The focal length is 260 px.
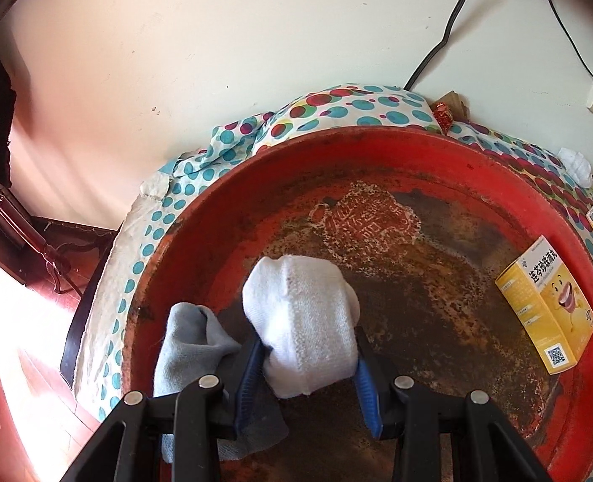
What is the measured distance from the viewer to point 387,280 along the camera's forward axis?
15.2cm

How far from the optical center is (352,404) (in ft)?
0.364

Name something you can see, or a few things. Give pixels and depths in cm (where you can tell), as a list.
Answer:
- big worn red tray (394, 153): 19.7 cm
- rolled white sock (306, 322): 9.1 cm
- yellow box (546, 305)
- grey sock (192, 343): 9.3 cm

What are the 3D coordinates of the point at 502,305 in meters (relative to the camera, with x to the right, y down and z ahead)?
(0.139, 0.041, 0.130)

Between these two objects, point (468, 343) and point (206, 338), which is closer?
point (206, 338)

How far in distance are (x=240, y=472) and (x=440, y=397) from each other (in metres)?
0.107

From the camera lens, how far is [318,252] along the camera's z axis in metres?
0.167

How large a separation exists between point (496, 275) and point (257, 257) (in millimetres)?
171

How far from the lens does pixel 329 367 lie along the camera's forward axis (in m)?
0.087

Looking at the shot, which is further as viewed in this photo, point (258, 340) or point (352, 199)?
point (352, 199)

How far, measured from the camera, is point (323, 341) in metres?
0.089

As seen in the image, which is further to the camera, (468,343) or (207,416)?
(468,343)

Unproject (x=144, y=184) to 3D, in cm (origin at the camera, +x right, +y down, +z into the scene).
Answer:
(-30.6, -12.0, 45.1)

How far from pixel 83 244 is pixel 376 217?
1375 millimetres

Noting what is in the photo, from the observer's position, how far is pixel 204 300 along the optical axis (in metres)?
0.152

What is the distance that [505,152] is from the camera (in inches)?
9.19

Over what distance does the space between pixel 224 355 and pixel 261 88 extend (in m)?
0.372

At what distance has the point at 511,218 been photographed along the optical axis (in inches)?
6.69
